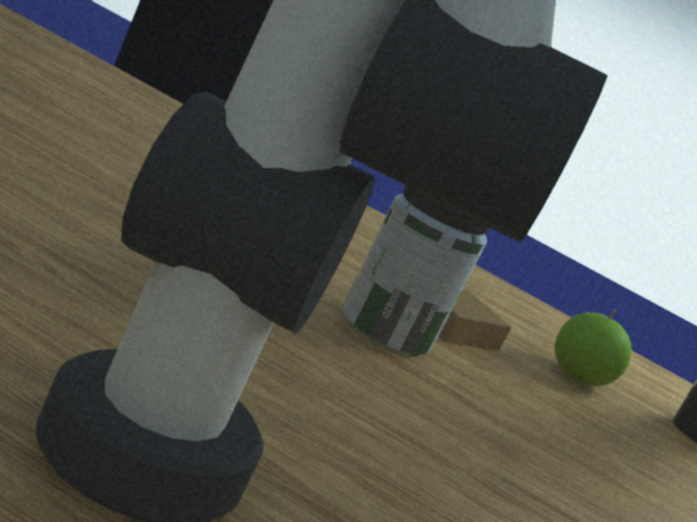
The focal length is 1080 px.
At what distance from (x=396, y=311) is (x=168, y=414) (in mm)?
350

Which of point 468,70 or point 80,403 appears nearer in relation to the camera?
point 468,70

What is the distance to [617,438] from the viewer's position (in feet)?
2.95

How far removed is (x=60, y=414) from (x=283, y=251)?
13.4 centimetres

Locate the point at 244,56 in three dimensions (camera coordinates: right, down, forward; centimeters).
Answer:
(-21.1, -41.5, 220.2)

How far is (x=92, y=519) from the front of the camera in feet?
1.60

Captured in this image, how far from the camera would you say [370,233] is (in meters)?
1.16

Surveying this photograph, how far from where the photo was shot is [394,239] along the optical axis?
2.727 ft

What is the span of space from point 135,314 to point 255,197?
9.5cm

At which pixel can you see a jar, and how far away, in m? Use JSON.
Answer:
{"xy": [413, 273], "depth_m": 0.826}

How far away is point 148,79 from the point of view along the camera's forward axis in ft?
7.48

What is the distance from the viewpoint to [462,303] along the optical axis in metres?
0.96

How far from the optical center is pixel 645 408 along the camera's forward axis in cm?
101.1

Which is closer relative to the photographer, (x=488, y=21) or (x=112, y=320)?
(x=488, y=21)

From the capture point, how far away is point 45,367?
0.59 metres

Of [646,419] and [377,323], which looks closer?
[377,323]

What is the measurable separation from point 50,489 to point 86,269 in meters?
0.27

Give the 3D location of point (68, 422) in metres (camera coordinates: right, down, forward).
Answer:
(-0.128, 0.074, 0.500)
